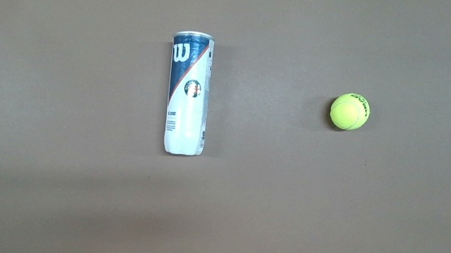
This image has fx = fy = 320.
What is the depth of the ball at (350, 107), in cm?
57.8
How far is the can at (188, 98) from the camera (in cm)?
54.0
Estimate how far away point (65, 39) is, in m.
0.594
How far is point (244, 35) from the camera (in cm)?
59.6
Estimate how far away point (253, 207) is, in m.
0.642
